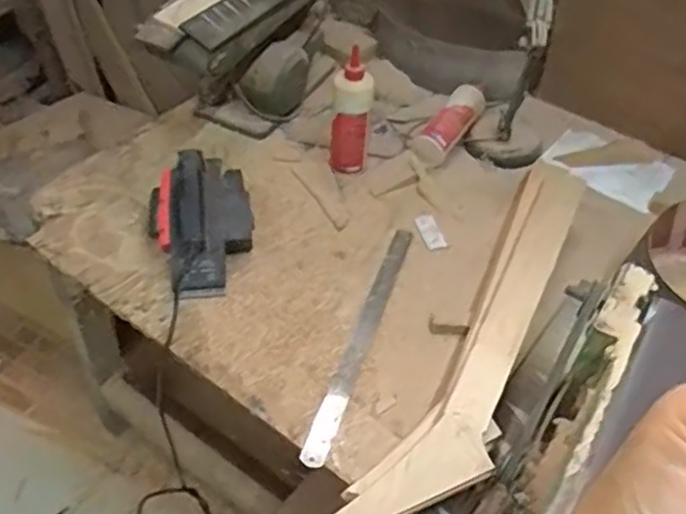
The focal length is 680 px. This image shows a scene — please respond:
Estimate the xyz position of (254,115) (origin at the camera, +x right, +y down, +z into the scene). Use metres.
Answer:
(-0.166, -0.264, 1.262)

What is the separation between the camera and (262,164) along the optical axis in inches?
47.14

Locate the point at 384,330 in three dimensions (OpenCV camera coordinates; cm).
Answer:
(5.9, 10.5, 96.1)

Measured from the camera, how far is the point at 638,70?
1.182 meters

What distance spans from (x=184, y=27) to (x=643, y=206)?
2.642 feet

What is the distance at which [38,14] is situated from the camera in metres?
1.925

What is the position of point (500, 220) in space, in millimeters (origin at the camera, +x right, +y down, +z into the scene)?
(259, -60, 1112)

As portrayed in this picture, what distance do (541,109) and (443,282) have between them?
1.482 feet

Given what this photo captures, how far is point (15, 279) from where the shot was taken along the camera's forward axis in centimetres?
170.9

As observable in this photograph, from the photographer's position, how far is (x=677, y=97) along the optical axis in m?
1.173

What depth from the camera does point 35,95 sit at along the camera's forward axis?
2110mm

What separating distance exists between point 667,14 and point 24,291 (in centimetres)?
155.0

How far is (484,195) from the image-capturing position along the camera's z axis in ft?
3.816

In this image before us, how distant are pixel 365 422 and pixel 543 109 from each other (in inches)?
28.41

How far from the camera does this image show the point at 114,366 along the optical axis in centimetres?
138.2

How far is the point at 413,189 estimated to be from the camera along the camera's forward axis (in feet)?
3.809

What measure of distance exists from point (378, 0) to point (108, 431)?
115.9cm

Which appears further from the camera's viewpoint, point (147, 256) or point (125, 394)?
point (125, 394)

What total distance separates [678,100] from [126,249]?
96.3 cm

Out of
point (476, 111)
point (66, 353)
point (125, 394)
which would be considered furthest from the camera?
point (66, 353)

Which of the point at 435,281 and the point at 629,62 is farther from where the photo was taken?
the point at 629,62

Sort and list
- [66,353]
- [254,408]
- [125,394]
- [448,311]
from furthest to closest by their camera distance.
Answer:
[66,353], [125,394], [448,311], [254,408]

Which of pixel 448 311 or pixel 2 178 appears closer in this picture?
pixel 448 311
